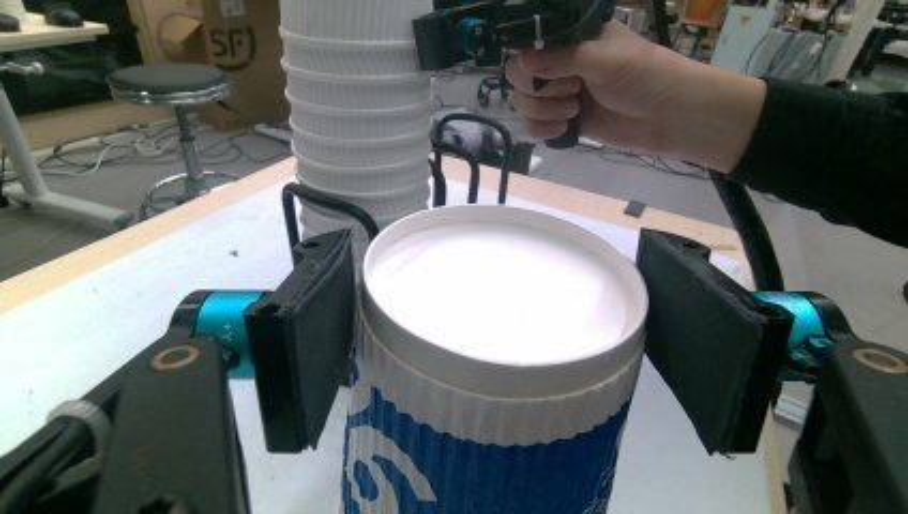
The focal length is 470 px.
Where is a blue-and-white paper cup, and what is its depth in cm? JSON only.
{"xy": [502, 309], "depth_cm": 8.8}
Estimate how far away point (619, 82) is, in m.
0.260
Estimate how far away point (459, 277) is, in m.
0.095
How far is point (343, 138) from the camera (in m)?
0.228
